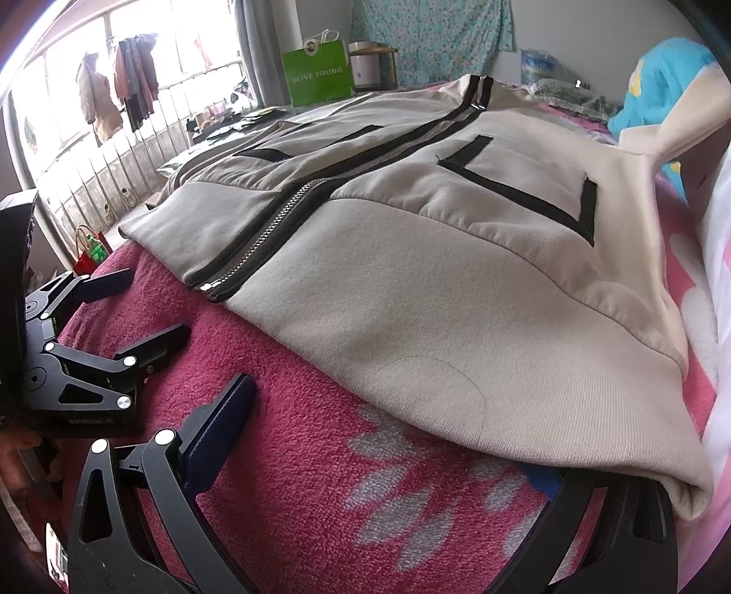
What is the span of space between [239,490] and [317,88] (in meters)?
0.901

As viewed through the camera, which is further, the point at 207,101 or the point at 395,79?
the point at 207,101

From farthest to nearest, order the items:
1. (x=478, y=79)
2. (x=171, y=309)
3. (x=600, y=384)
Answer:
(x=478, y=79) > (x=171, y=309) > (x=600, y=384)

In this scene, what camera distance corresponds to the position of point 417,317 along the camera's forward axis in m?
0.084

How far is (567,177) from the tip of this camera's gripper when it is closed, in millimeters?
172

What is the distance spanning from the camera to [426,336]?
0.080 metres

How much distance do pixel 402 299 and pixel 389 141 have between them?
0.159m

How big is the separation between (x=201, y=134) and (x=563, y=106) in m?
1.940

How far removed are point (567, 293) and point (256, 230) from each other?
0.443ft

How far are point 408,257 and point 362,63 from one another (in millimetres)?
2132

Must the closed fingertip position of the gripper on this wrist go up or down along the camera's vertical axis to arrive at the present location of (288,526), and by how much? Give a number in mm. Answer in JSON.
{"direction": "down", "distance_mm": 26}

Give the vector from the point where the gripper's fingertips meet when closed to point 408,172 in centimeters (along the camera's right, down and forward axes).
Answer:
(1.8, -10.2, 0.4)

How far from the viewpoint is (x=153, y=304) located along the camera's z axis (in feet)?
0.391

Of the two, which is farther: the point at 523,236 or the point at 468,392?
the point at 523,236

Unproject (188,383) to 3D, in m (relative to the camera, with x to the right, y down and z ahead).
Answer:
(-0.072, 0.032, 0.093)

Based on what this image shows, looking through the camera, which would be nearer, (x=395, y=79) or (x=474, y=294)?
(x=474, y=294)

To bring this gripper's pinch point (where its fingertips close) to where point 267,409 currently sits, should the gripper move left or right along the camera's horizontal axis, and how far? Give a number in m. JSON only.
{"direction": "left", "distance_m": 0.035}

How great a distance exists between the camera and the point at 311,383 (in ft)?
0.285

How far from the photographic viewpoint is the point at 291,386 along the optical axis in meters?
0.087

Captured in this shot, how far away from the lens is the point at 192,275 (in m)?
0.113

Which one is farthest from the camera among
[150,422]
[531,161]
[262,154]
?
[262,154]

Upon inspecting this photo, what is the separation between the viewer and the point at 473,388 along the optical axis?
0.225 feet

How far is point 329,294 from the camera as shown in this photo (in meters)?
0.092

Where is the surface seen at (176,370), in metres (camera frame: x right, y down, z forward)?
(-0.083, 0.029, 0.098)

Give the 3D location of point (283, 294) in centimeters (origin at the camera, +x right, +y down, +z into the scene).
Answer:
(-3.0, -0.2, 9.5)

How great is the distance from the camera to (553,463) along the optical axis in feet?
0.166

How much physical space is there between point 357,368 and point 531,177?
143 mm
